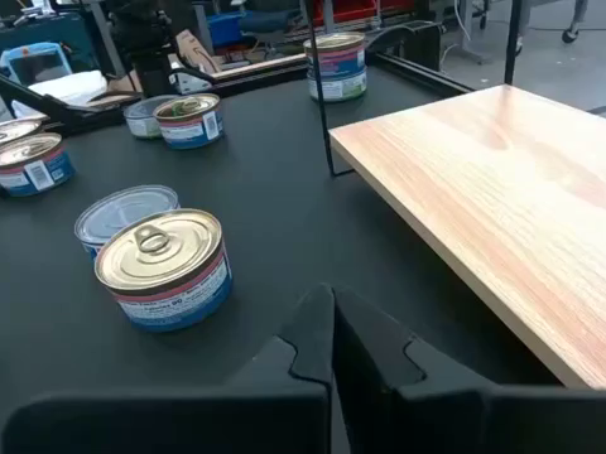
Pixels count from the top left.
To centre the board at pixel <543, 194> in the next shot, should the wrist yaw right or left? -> Right.
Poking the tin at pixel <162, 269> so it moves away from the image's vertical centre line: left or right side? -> Right.
